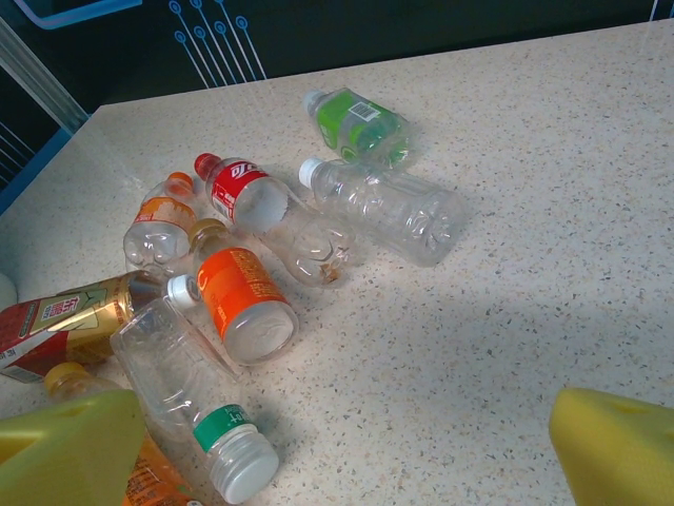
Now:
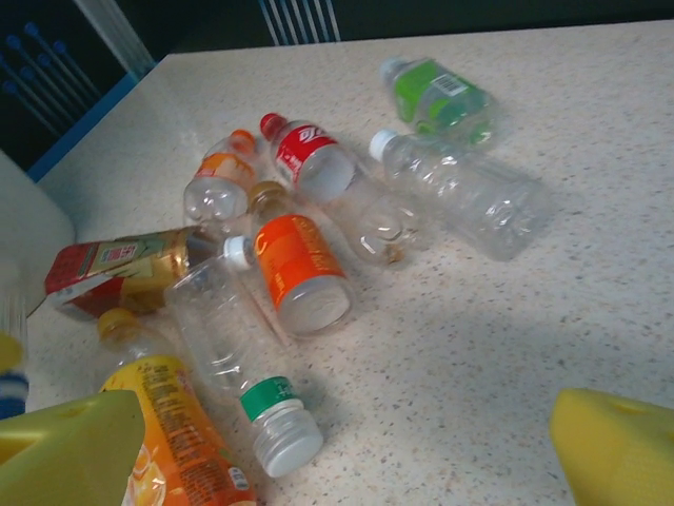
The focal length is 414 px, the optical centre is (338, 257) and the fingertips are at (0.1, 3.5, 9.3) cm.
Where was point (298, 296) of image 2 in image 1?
[240, 325]
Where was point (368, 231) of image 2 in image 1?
[302, 255]
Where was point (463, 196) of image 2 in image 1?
[385, 212]
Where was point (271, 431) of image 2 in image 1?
[226, 458]
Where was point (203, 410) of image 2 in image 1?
[161, 451]
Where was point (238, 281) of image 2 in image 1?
[184, 319]
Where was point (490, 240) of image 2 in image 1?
[414, 249]
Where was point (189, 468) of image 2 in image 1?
out of view
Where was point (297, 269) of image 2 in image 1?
[237, 299]
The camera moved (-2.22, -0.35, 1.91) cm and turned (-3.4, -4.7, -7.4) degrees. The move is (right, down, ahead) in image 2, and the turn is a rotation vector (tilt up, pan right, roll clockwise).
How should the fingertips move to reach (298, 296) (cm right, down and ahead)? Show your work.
In image 1: (240, 325)
Lens distortion: small
Corrected for the turn = (240, 325) rotated by (3.4, 4.7, 7.4) degrees = (270, 288)
Shift in x = 270 - 298 = -28 px
Pixels from centre = 270 - 338 = -68 px
Depth = (focal length × move right - pixels from centre × move ahead) / shift = (414 × (-2.22) - (-68) × 1.91) / (-28) = (-919.08 - (-129.88)) / (-28) = -789.2 / (-28) = 28.2 cm
Right of the camera = (x - centre x) × depth / focal length = (298 - 338) × 28.2 / 414 = -2.7 cm
Down from the camera = (y - centre y) × depth / focal length = (296 - 257) × 28.2 / 414 = 2.7 cm
Offset = (right, down, depth) - fingertips = (-2.7, 2.7, 28.2) - (0.1, 3.5, 9.3) = (-2.8, -0.8, 18.9) cm
Between the fingers? no
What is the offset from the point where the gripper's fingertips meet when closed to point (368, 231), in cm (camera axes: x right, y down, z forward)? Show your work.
In image 1: (302, 255)
Lens distortion: small
Corrected for the turn = (302, 255) rotated by (3.4, 4.7, 7.4) degrees = (338, 228)
Shift in x = 338 - 368 = -30 px
Pixels from centre = 338 - 338 = 0 px
Depth = (focal length × move right - pixels from centre × move ahead) / shift = (414 × (-2.22) - 0 × 1.91) / (-30) = (-919.08 - 0) / (-30) = -919.08 / (-30) = 30.6 cm
Right of the camera = (x - centre x) × depth / focal length = (368 - 338) × 30.6 / 414 = 2.2 cm
Down from the camera = (y - centre y) × depth / focal length = (231 - 257) × 30.6 / 414 = -1.9 cm
Offset = (right, down, depth) - fingertips = (2.2, -1.9, 30.6) - (0.1, 3.5, 9.3) = (2.1, -5.4, 21.3) cm
Between the fingers? no
